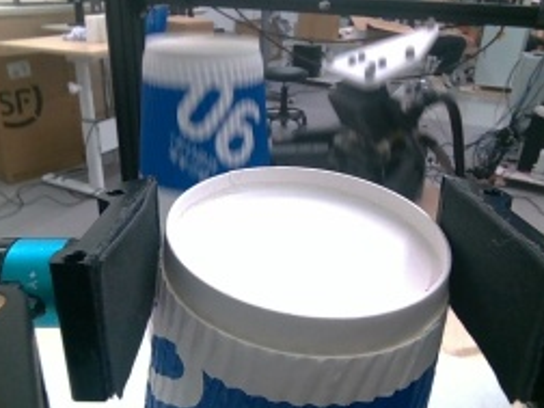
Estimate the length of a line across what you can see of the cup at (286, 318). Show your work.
Physical size ≈ 5.4 cm
Endpoints: (153, 310), (442, 329)
Size in pixels = √((442 − 153)² + (329 − 310)²) = 290 px
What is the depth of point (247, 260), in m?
0.088
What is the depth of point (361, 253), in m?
0.093
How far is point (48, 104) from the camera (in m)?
2.484
